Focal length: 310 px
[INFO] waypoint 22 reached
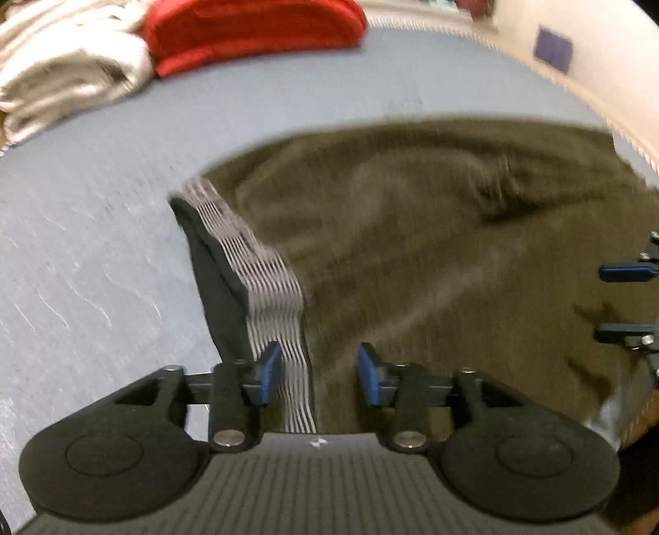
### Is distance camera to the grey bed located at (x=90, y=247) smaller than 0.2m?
no

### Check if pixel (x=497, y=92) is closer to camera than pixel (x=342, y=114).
no

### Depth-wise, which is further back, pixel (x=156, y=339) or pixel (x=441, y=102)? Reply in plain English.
Given pixel (x=156, y=339) and pixel (x=441, y=102), the farther one from the lens is pixel (x=441, y=102).

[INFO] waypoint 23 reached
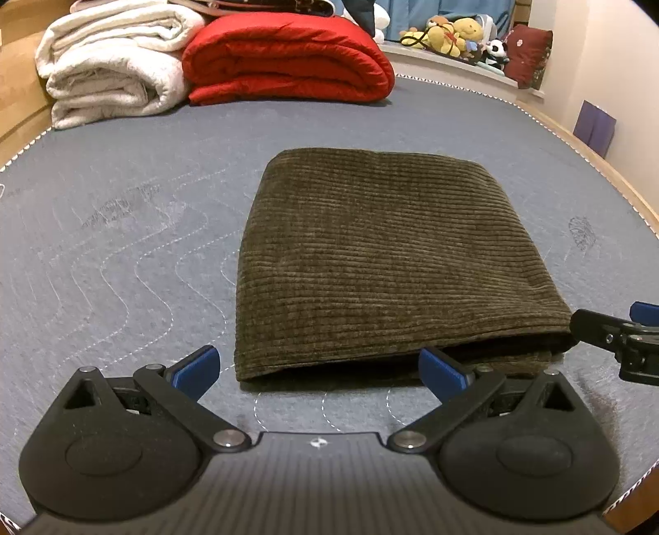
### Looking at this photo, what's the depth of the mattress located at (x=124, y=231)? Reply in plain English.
Measured from the camera, the mattress located at (x=124, y=231) is 0.360m away.

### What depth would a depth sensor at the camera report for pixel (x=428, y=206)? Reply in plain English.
By my estimate, pixel (x=428, y=206) is 0.307m from the camera.

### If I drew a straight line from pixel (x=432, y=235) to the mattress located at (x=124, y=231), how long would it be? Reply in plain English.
The vector from pixel (x=432, y=235) to the mattress located at (x=124, y=231) has a length of 0.390m.

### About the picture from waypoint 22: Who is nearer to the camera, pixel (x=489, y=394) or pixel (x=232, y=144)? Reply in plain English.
Looking at pixel (x=489, y=394) and pixel (x=232, y=144), the camera sits closer to pixel (x=489, y=394).

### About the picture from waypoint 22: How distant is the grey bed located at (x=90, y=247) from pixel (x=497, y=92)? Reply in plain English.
Taking depth into account, pixel (x=497, y=92) and the grey bed located at (x=90, y=247) are 0.843m apart.

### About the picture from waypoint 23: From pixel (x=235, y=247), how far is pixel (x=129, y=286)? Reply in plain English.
The distance from pixel (x=235, y=247) to pixel (x=129, y=286) is 0.135m.

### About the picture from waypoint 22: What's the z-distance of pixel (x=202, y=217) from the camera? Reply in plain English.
The camera is separated from pixel (x=202, y=217) by 0.223m.

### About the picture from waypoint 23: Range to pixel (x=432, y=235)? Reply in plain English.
In camera coordinates, pixel (x=432, y=235) has a depth of 0.290m.

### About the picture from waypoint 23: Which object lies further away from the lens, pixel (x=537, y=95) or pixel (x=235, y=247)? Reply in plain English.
Comparing how far pixel (x=537, y=95) and pixel (x=235, y=247) are from the camera, the farther is pixel (x=537, y=95).

